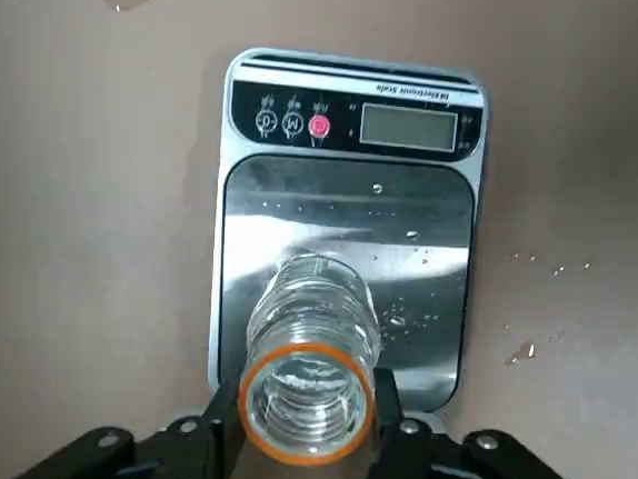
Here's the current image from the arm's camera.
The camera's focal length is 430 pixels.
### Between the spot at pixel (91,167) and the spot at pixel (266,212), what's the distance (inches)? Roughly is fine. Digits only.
4

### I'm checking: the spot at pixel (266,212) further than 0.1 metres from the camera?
yes

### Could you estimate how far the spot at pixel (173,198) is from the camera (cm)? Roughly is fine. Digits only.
26

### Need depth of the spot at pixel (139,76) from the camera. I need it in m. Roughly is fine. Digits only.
0.25

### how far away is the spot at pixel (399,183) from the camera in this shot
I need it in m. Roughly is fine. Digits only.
0.25

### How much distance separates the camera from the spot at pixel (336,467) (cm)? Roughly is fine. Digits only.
28

